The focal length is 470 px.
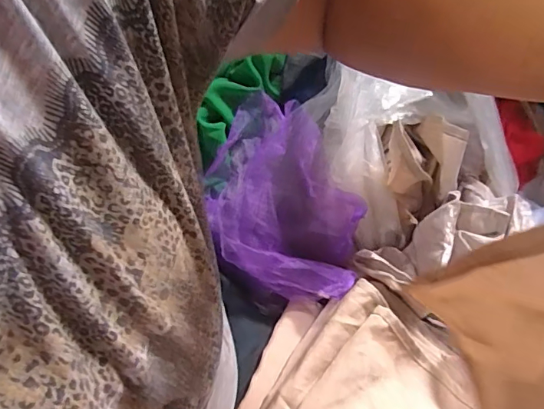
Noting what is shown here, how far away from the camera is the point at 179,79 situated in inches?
10.42

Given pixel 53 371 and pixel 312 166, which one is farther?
pixel 312 166

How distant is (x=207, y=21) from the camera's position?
24.5 cm

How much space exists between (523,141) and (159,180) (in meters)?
0.532

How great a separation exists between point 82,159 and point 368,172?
0.335m

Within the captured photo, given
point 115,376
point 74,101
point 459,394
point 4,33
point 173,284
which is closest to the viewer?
point 4,33

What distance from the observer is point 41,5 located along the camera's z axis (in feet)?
0.593

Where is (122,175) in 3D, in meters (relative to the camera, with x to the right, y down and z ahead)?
(-0.070, -0.014, 0.225)

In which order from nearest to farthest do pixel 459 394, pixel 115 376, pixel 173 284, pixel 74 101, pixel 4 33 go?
pixel 4 33, pixel 74 101, pixel 115 376, pixel 173 284, pixel 459 394

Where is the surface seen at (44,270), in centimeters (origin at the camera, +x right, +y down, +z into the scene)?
(-9.9, 2.9, 20.9)

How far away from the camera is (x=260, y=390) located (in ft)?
1.492

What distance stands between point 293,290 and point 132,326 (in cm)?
26.7

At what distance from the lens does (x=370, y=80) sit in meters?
0.440

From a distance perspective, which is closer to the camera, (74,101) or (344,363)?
(74,101)

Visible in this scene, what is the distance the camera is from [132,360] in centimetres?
25.2

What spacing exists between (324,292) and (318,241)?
5.7cm

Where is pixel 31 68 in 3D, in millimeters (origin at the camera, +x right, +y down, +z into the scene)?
(-91, -52, 183)

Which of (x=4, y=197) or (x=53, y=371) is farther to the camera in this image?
(x=53, y=371)

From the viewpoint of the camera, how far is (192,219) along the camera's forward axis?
29.0cm

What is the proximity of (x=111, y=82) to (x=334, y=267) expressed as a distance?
336 millimetres

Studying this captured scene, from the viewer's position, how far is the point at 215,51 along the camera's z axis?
0.863 ft

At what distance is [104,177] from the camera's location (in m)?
0.219

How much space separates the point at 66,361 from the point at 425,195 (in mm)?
422
